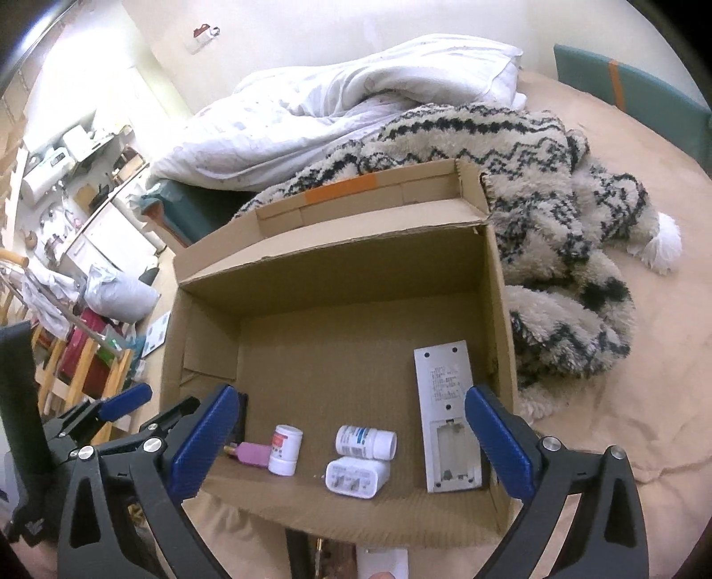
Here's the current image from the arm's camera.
**So how far away from us is the white charger plug seen at (356,480) in this picture? Round it. Don't use digits.**
eighteen centimetres

**Judge whether the pink block seen at (255,454) lies more than 10 centimetres away from the camera. Yes or no?**
yes

**What is the distance between the camera and the open cardboard box seen at (334,250)? Round it. Don't use digits.**
eighteen centimetres

**From where this photo was taken, how far away is the small red-labelled white bottle seen at (285,450)? Round it. Don't use digits.**
twenty-two centimetres

**From this vantage point, how far off is the white duvet seen at (338,98)? Round it. Don't use digits.**
fifty-one centimetres

**Report the depth value at the face-down remote seen at (447,414). Round it. Don't use digits.**
nineteen centimetres

**Say the depth of the blue-labelled white bottle seen at (366,441). Round it. Don't use digits.**
twenty centimetres

**Give me the range from the camera to the point at (434,437). Round it. Don't use digits.**
nineteen centimetres

